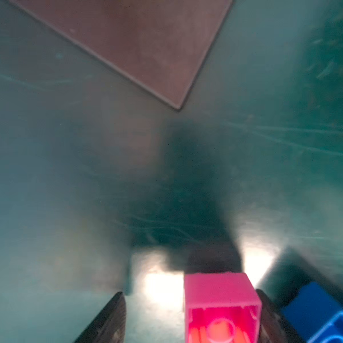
**How far must you still advance to be level with the brown base plate near (x=140, y=44)?**
Around 27 mm forward.

**Which way must you shift to be aligned with the brown base plate near (x=140, y=44): left or right?**
Left, that's it.

**Sideways, where's the small pink brick near (x=221, y=306) compared to the fingertips?**
Maybe 14 mm to the right.

**by how far is the brown base plate near (x=140, y=44) above or below the gripper axis in the wrist cam image**
Just 99 mm up.

